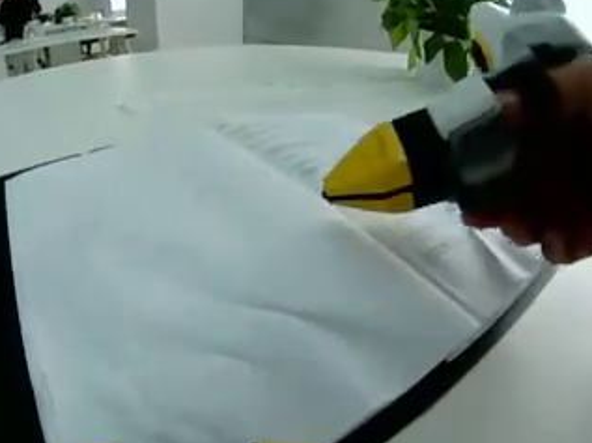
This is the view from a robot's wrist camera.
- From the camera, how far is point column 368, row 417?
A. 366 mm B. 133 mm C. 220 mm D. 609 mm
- B
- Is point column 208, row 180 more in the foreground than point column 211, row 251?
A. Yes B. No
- B
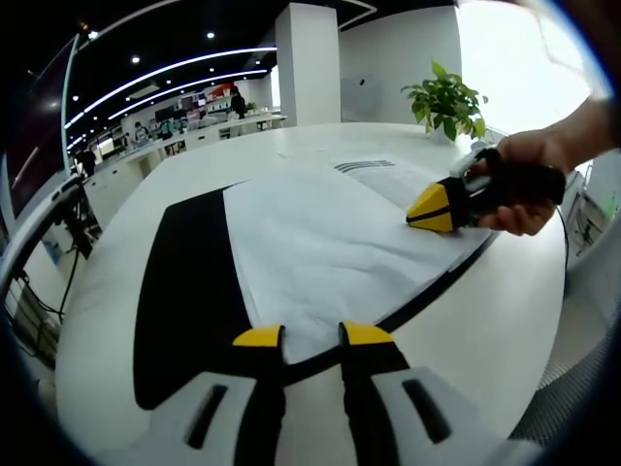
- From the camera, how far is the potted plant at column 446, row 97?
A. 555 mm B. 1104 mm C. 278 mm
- A
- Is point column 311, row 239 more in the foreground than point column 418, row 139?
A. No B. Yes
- B
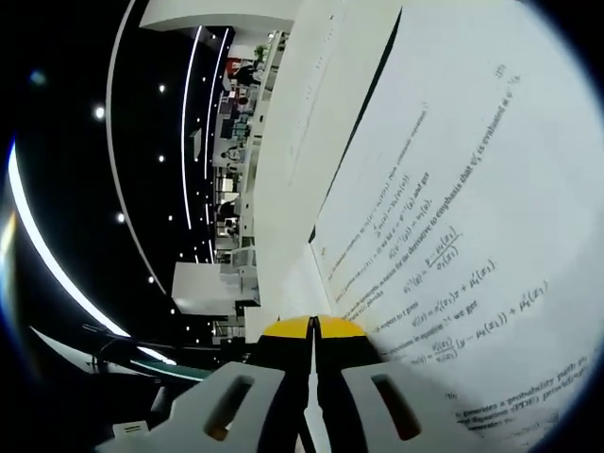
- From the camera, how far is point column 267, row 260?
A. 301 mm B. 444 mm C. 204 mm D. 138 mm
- B
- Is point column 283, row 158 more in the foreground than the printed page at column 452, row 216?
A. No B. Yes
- A
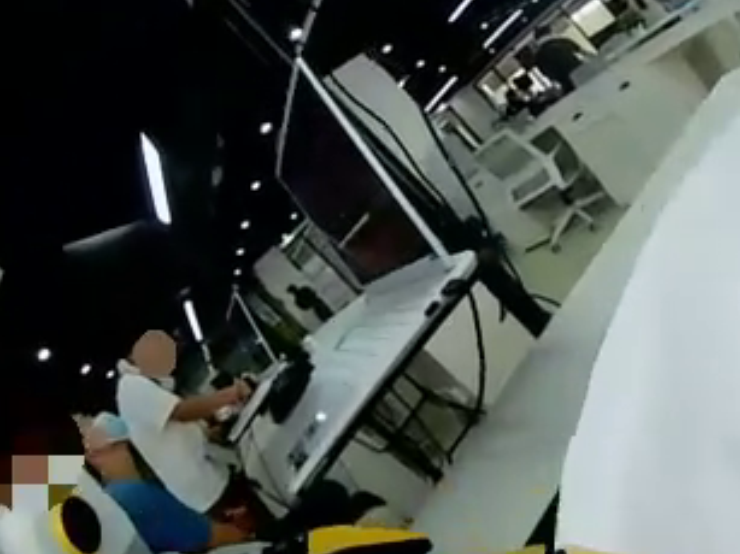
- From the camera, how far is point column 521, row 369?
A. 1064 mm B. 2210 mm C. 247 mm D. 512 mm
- D
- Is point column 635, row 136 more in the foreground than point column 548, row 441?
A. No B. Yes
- A
